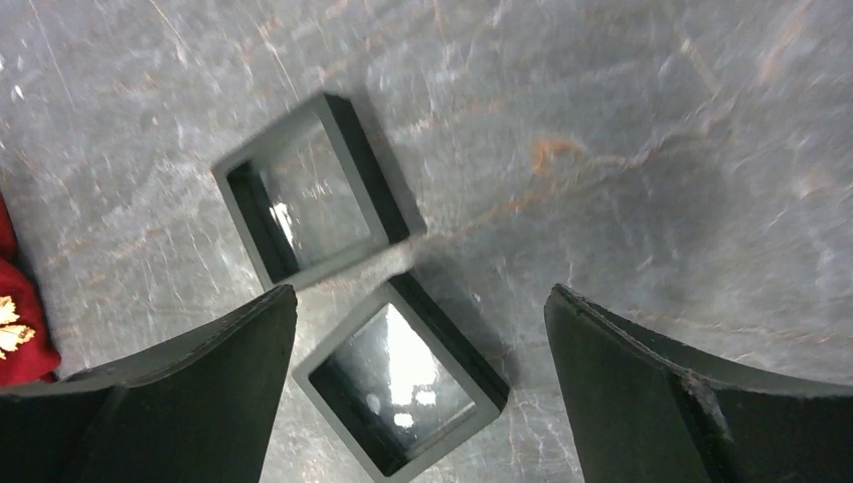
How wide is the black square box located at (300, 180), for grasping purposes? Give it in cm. 7.1 cm
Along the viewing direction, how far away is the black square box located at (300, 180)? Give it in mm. 206 mm
